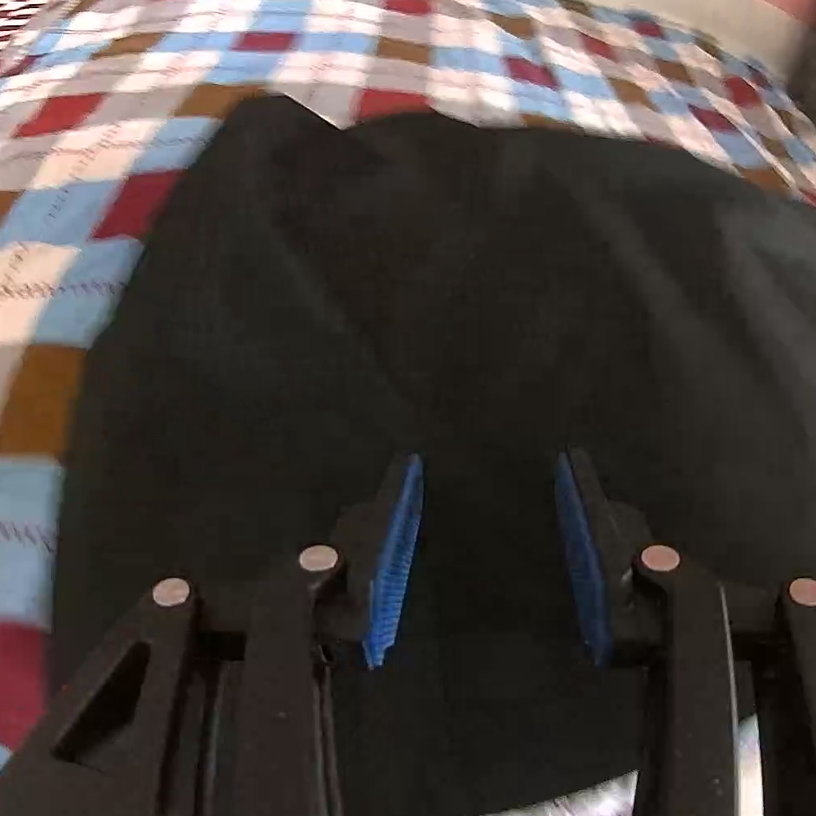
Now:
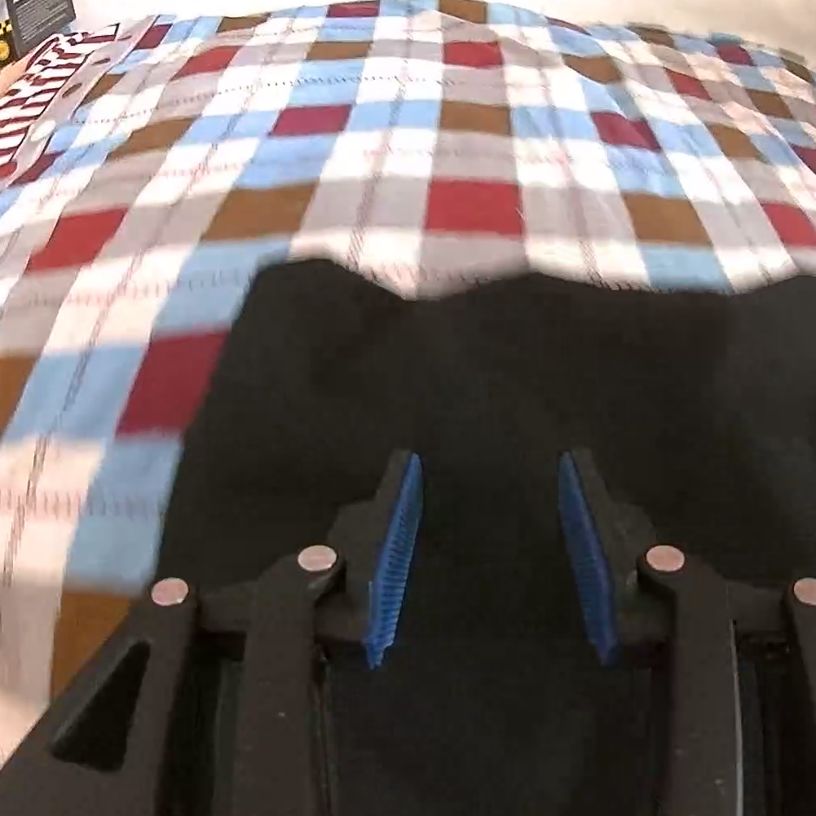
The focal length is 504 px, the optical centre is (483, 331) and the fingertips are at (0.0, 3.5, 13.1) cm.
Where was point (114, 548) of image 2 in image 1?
[78, 320]
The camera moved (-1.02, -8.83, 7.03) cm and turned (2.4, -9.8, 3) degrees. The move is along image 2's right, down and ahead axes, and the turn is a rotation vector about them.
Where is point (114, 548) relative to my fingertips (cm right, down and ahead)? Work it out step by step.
In image 1: (78, 320)
Lens distortion: too large to triangulate
Depth by eye ≈ 16.9 cm
Right of the camera ≈ -16.9 cm
Down from the camera ≈ 9.9 cm
Offset = (right, down, depth) - fingertips = (-16.9, 9.9, 16.9) - (0.0, 3.5, 13.1) = (-16.9, 6.4, 3.8) cm
Would closing now pinch that exact spot? no
